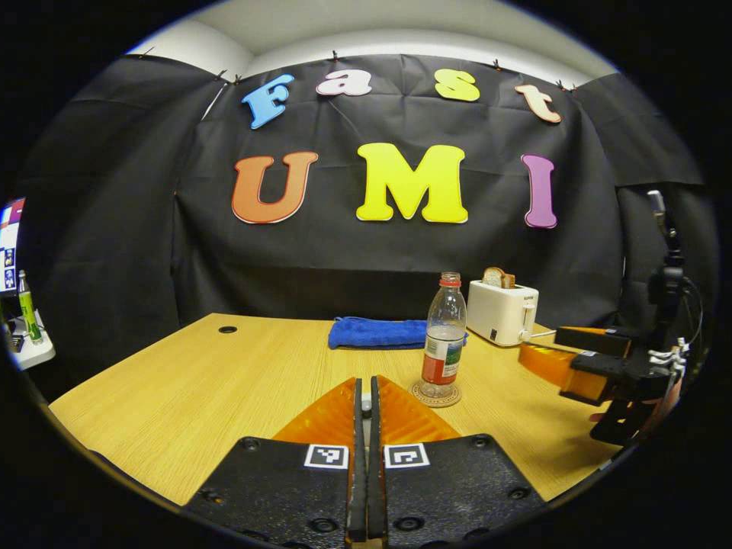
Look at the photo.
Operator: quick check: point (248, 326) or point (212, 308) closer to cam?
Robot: Looking at point (248, 326) and point (212, 308), what sits nearer the lens is point (248, 326).
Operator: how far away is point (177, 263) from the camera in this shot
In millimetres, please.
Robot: Measured from the camera, point (177, 263) is 734 mm away.
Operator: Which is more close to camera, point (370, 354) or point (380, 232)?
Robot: Point (370, 354) and point (380, 232) differ in depth, and the closer of them is point (370, 354).
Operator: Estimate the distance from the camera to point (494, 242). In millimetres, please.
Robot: From the lens, point (494, 242) is about 701 mm away.
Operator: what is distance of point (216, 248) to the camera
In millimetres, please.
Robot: Judging by eye, point (216, 248) is 749 mm from the camera.
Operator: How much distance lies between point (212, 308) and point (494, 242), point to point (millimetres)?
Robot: Point (212, 308) and point (494, 242) are 1033 mm apart.
